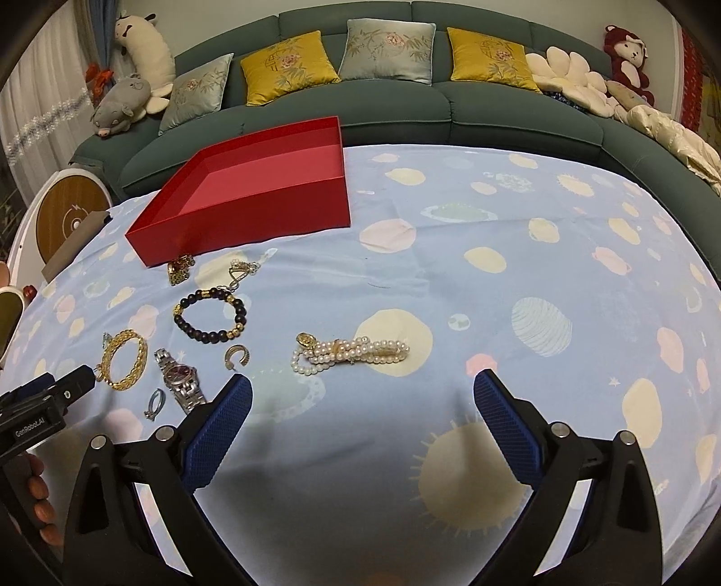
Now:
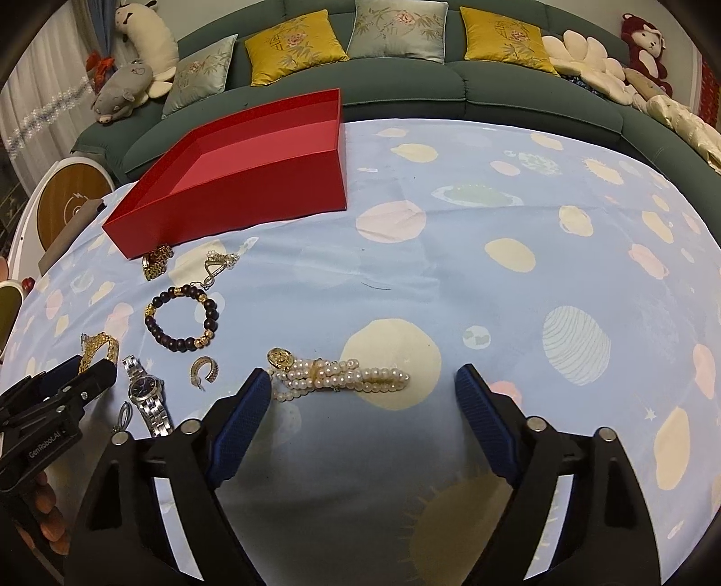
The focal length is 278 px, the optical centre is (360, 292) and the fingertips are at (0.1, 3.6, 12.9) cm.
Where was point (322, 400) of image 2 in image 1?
[341, 371]
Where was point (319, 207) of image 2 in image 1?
[326, 224]
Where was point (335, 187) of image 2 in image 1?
[340, 208]
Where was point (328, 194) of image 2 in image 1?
[334, 213]
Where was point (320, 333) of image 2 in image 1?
[337, 321]
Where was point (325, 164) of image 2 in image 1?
[333, 188]
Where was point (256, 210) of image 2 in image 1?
[271, 226]
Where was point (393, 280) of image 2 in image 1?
[392, 281]
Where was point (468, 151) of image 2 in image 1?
[452, 173]
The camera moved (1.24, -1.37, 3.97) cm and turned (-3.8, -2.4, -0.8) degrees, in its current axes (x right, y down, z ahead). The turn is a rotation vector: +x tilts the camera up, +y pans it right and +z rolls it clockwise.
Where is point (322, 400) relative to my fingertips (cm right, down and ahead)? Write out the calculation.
Same point in image 1: (341, 371)
Lens distortion: too large to triangulate
Depth by eye ≈ 11.8 cm
Right of the camera ≈ -1.7 cm
Down from the camera ≈ 4.9 cm
Offset = (right, down, depth) - fingertips = (-1.7, 4.9, 11.8) - (0.1, 3.6, 12.9) = (-1.8, 1.3, -1.1) cm
Is that point where the fingertips would close? yes
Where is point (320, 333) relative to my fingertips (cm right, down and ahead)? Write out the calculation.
Same point in image 1: (337, 321)
Lens distortion: small
Without the rotation = (337, 321) rotated by (3.8, 2.4, 0.8) degrees = (349, 302)
Parallax in y = 302 - 333 = -31 px
Pixels from centre = 302 - 292 = 10 px
Depth = (focal length * move down - pixels from centre * move ahead) / parallax = (278 * (-1.37) - 10 * 3.97) / (-31) = (-380.86 - 39.7) / (-31) = -420.56 / (-31) = 13.6 cm
Right of the camera = (x - centre x) * depth / focal length = (320 - 360) * 13.6 / 278 = -2.0 cm
Down from the camera = (y - centre y) * depth / focal length = (333 - 292) * 13.6 / 278 = 2.0 cm
Offset = (right, down, depth) - fingertips = (-2.0, 2.0, 13.6) - (0.1, 3.6, 12.9) = (-2.1, -1.6, 0.7) cm
Is that point where the fingertips would close? maybe
